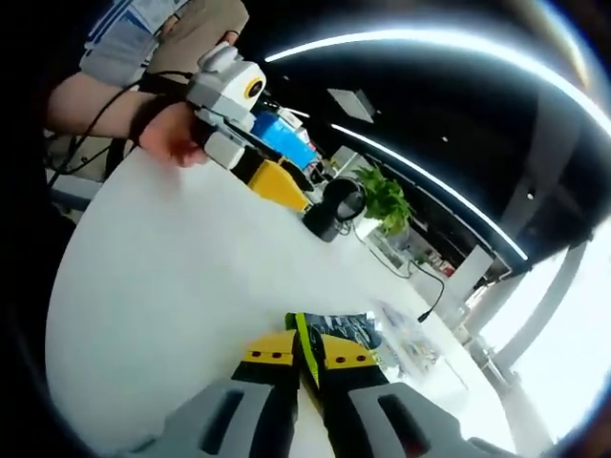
Where along the depth axis is the point at 337,198, counting from the camera in cm?
Answer: Estimated at 39 cm.
Where along the depth axis is the point at 249,301, counting from the camera in cm?
Answer: Estimated at 13 cm.
Where along the depth axis is the point at 216,118, counting from the camera in cm?
Answer: Estimated at 14 cm.
Where along the depth axis is the point at 240,118, counting from the camera in cm?
Answer: Estimated at 19 cm.
Where along the depth axis is the point at 360,231, counting from the camera in cm?
Answer: Estimated at 91 cm.
Where along the depth axis is the point at 439,265, counting from the camera in cm?
Answer: Estimated at 487 cm.
